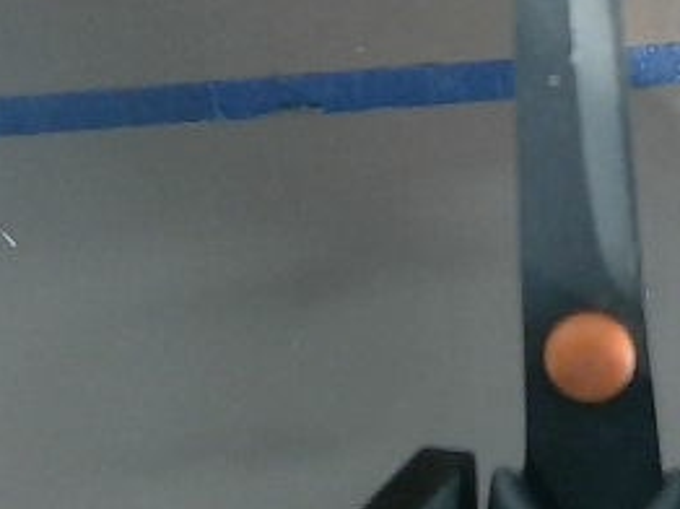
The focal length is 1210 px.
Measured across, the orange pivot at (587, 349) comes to 1cm.
